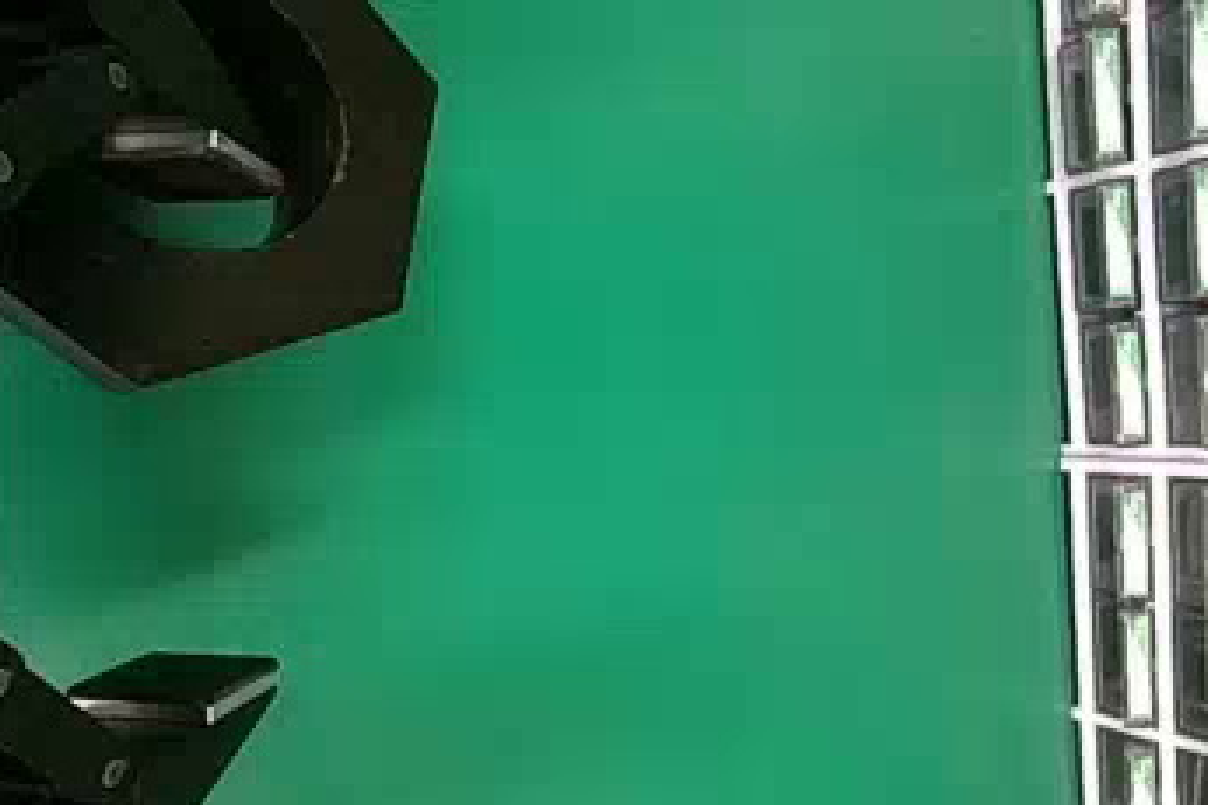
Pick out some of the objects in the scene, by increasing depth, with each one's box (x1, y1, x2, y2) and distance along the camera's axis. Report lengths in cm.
clear plastic storage bin: [1061, 24, 1131, 172], 41.8 cm
clear plastic storage bin: [1071, 178, 1141, 312], 42.7 cm
clear plastic storage bin: [1085, 322, 1148, 448], 43.5 cm

